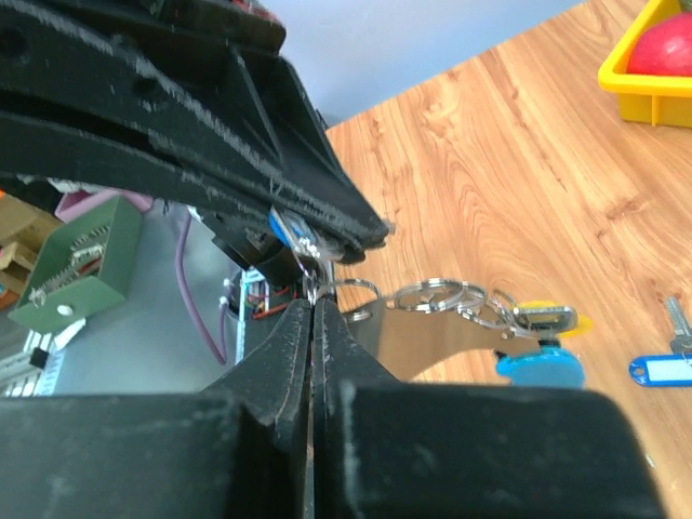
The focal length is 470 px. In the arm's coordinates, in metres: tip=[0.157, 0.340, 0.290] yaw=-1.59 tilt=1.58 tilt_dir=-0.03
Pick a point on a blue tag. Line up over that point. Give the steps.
Blue tag: pixel (678, 370)
Spot straight below the gripper: (481, 501)
Gap right in the picture: about 0.151 m
Gap up in the picture: about 0.064 m
Picture right, in the arm's axes = (cos(yaw), sin(yaw)) = (cos(-1.59), sin(-1.59)) = (-0.019, -1.000)
Picture up, in the arm's axes = (-sin(yaw), cos(yaw)) = (1.000, -0.019)
Move = gap right * picture right + gap up * picture up = 0.151 * (-0.019, -1.000) + 0.064 * (1.000, -0.019) = (0.061, -0.152) m
New position = tip + move = (0.157, 0.340) + (0.061, -0.152) = (0.218, 0.188) m
Distance to move = sqrt(0.061^2 + (-0.152)^2) = 0.164 m
Lined up to begin with (within 0.02 m)? 0.164 >= 0.02, so no
